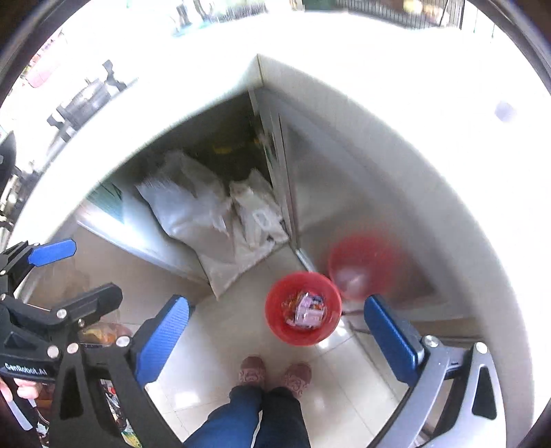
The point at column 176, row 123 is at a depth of 7.5 in.
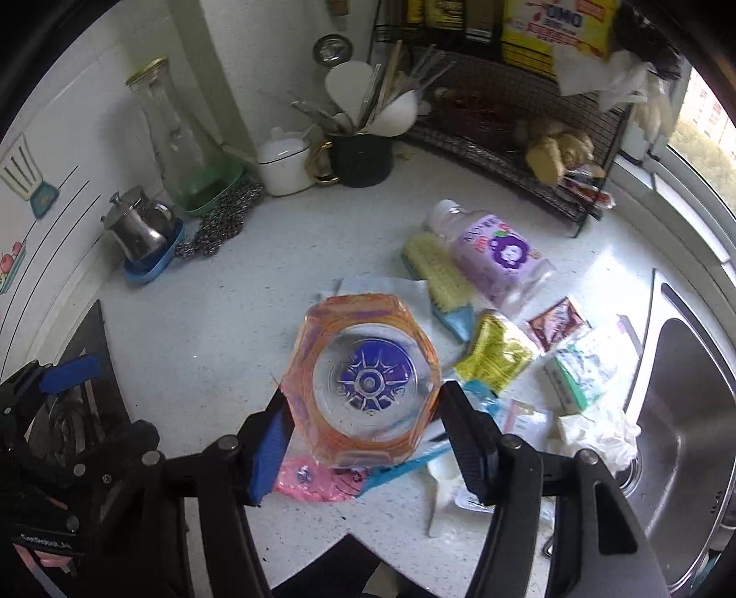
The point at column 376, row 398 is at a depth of 3.8 in.
